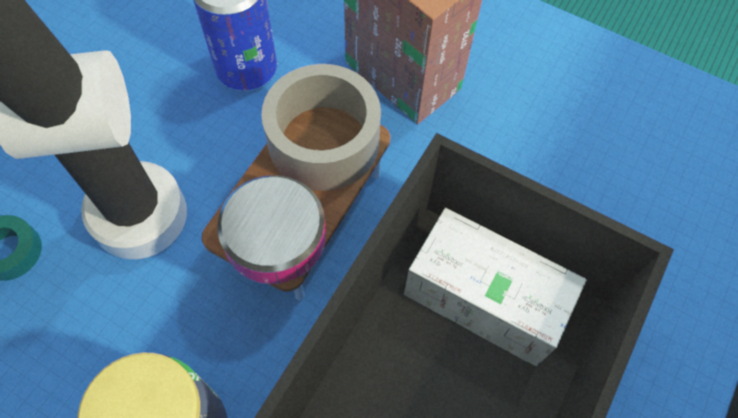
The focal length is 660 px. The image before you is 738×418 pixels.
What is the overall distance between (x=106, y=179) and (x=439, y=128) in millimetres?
328

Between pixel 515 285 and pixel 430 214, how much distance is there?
128 millimetres

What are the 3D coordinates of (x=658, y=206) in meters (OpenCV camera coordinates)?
(0.282, -0.002, 0.638)

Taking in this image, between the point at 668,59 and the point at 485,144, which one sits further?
the point at 668,59

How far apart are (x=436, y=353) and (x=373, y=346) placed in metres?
0.055

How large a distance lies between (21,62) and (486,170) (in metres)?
0.330

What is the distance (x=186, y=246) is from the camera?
0.611 m

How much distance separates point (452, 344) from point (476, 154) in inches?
6.68

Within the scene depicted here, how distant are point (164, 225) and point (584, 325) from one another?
1.257 feet

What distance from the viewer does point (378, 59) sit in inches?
25.54

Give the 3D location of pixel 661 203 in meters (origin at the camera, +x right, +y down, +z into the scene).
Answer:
(0.286, -0.006, 0.640)

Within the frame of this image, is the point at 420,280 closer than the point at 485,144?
Yes

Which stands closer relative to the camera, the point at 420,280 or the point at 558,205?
the point at 558,205

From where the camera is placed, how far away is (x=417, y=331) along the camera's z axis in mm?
576

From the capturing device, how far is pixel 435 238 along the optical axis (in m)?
0.545

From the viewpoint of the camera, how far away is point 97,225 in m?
0.581

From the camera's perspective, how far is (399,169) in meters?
0.652

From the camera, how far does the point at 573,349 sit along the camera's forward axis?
57.1 cm

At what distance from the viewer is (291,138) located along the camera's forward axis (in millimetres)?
592

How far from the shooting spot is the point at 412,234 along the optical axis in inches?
24.30

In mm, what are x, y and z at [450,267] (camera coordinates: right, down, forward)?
(66, 48, 534)

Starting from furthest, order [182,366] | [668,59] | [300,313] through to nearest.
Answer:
1. [668,59]
2. [300,313]
3. [182,366]

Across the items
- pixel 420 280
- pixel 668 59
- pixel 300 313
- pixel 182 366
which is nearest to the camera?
pixel 182 366
